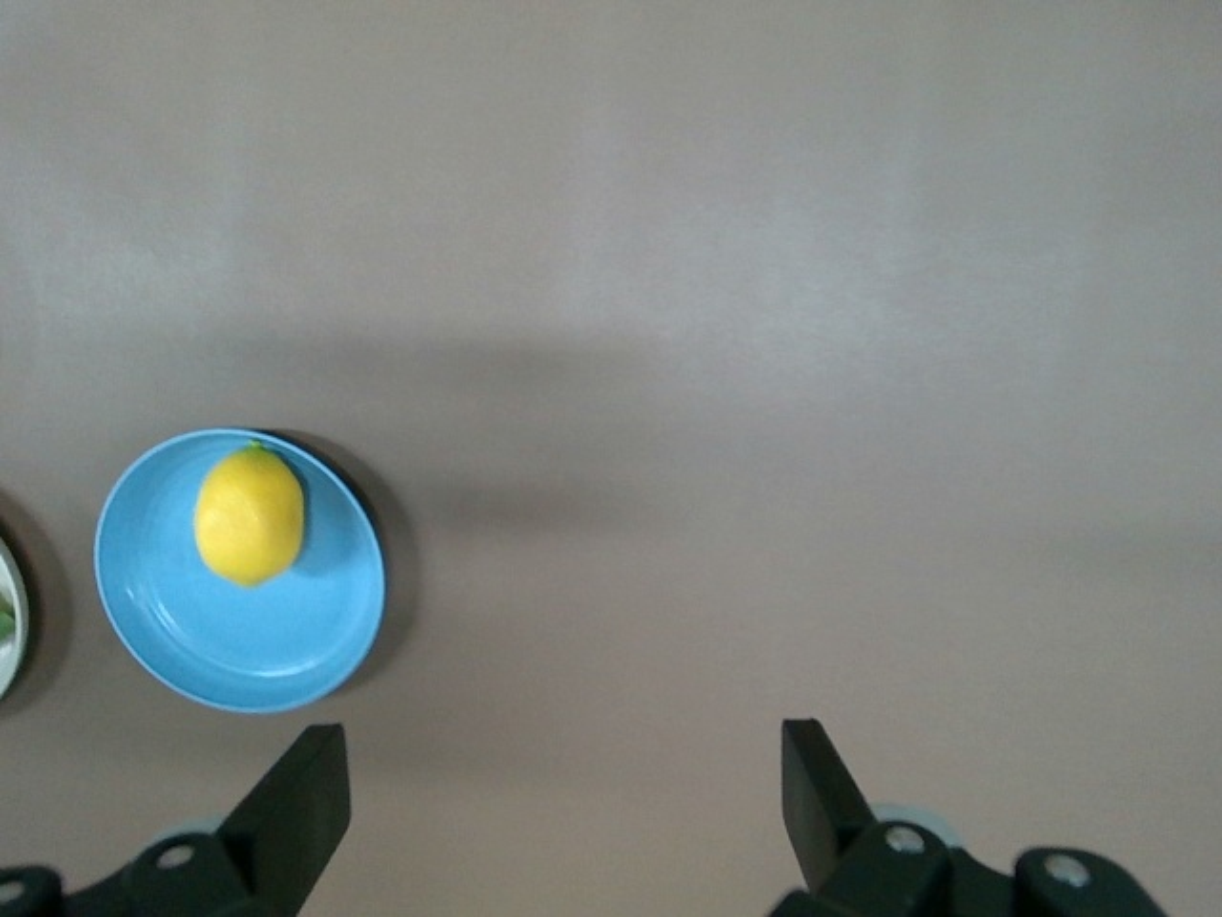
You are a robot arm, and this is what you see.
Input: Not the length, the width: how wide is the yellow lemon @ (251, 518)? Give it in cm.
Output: 7.5 centimetres
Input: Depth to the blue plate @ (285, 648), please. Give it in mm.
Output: 519 millimetres
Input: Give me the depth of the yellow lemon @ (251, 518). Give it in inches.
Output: 17.7 inches
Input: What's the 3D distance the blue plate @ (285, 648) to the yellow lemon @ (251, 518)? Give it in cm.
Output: 12.0 centimetres
